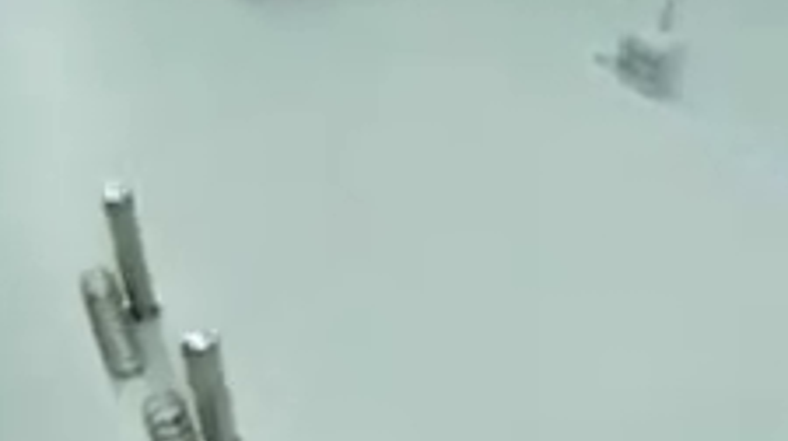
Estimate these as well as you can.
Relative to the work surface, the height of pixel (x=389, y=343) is 0 centimeters.
